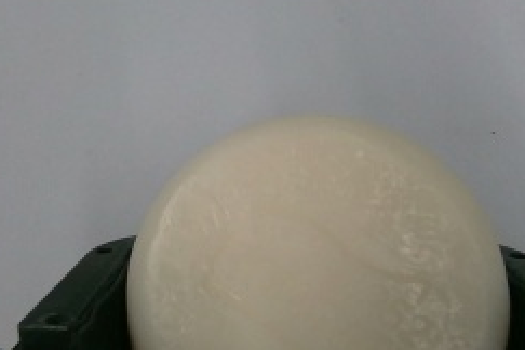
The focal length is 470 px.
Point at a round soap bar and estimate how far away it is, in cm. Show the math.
Pixel: (318, 290)
Endpoints: (128, 303), (508, 303)
Size in the image = 508 - 128 = 380 px
Actual size ≈ 5.4 cm
Distance = focal length × actual size / size in the image = 470 × 5.4 / 380 = 6.7 cm
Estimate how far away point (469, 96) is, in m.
0.12
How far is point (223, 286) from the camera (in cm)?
6.4
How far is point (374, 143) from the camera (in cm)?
7.1
